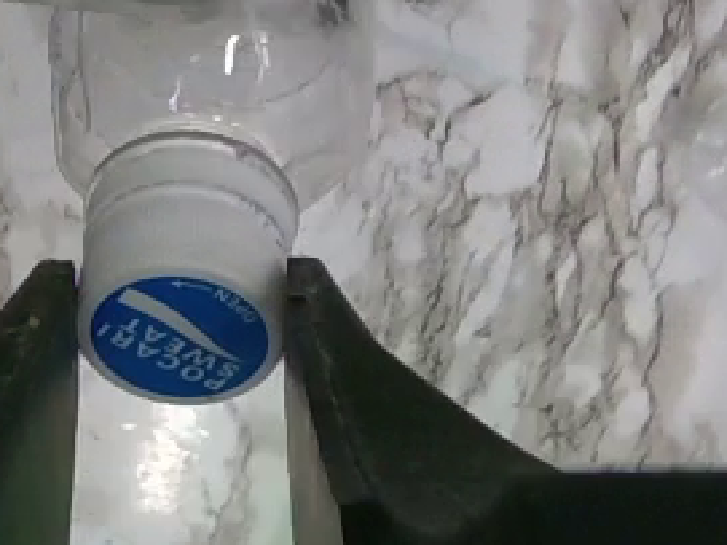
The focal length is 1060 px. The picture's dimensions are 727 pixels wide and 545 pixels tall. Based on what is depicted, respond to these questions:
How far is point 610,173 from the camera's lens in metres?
0.42

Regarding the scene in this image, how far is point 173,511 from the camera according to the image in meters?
0.42

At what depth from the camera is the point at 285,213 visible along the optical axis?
148mm

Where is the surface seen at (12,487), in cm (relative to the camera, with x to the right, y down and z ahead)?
(-2.8, 1.7, 8.4)

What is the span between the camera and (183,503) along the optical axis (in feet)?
1.39

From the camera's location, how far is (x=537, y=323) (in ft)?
1.41

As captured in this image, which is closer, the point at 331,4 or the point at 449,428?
the point at 449,428

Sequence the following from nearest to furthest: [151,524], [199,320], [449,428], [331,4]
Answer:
[449,428]
[199,320]
[331,4]
[151,524]

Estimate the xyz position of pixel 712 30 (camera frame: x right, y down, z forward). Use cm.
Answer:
(13.2, -9.3, 41.2)

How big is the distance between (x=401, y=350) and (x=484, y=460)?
1.117 feet

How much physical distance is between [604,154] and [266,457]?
0.579ft

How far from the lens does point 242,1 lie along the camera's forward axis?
0.514ft

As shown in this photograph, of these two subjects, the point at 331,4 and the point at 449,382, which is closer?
the point at 331,4

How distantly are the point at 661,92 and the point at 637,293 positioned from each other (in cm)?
8.0

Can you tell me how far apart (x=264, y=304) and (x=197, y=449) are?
295 mm

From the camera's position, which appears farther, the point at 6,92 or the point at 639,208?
the point at 639,208

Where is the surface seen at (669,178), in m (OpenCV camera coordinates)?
(0.117, -0.037, 0.425)

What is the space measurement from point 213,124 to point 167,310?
0.03 meters

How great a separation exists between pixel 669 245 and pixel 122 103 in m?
0.32

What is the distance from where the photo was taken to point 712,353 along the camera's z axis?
17.70 inches

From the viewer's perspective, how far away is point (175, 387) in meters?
0.14

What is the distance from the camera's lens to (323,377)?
10.0cm

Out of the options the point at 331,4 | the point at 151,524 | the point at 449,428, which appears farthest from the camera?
the point at 151,524
